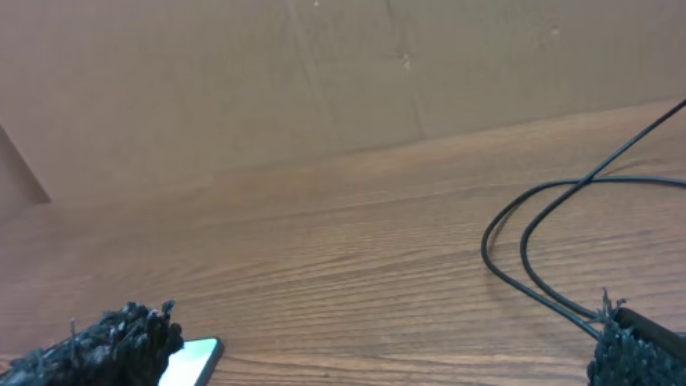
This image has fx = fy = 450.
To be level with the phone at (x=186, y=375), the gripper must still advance 17.9 centimetres.
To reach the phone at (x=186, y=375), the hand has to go left.
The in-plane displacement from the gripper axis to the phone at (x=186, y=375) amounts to 15.9 centimetres to the left and 22.7 centimetres down.
